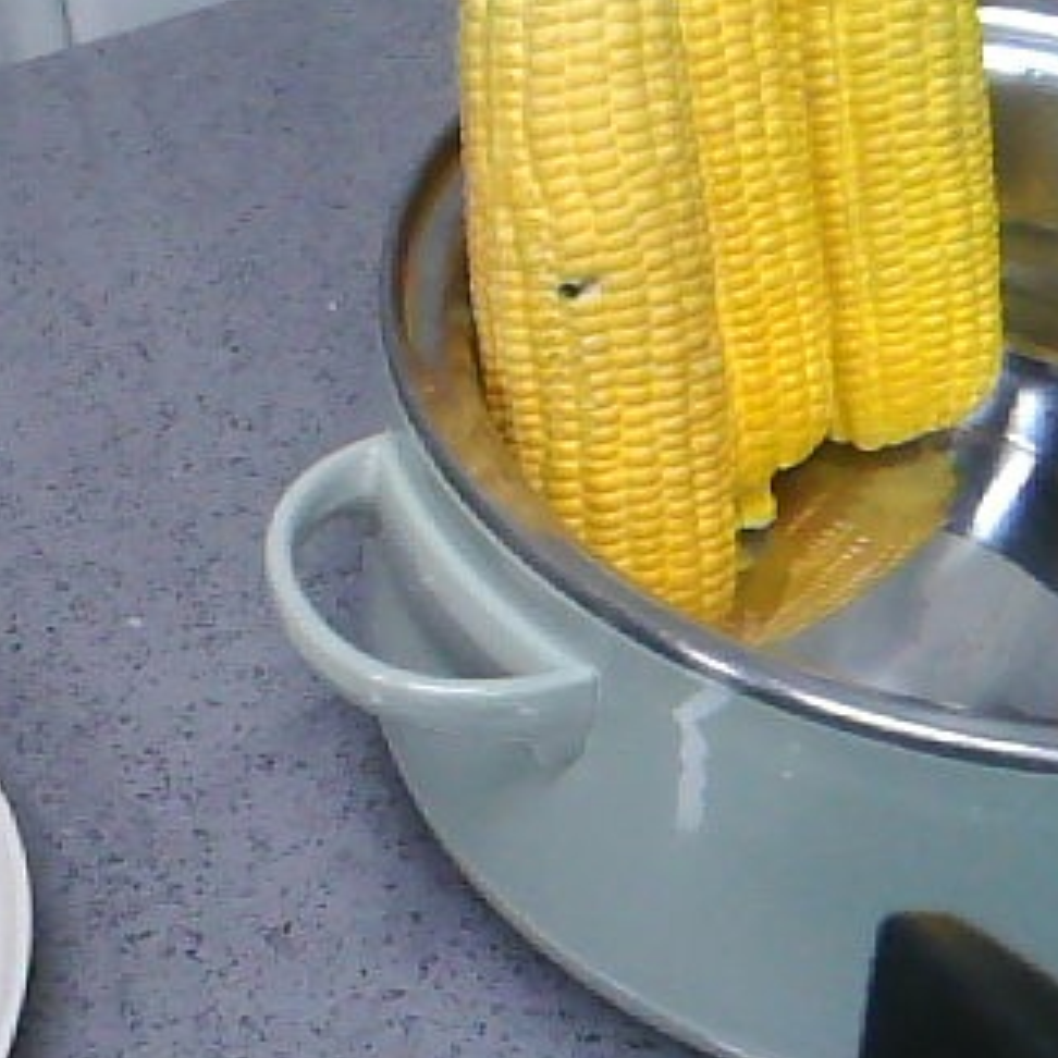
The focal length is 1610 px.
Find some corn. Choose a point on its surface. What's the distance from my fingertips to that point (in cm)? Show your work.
Where the fingertips would meet: at (364, 1031), depth ≈ 12.0 cm
Corn: at (579, 145), depth ≈ 29.6 cm
Ahead = object depth − fingertip depth = 29.6 − 12.0 = 17.6 cm
Right of the fingertips ≈ 4.0 cm
Down from the fingertips ≈ -11.8 cm
Total distance = √(ahead² + right² + down²) = √(17.6² + 4.0² + (-11.8)²) = 21.6 cm
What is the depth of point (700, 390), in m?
0.320
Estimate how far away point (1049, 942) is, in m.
0.271
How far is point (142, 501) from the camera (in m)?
0.479
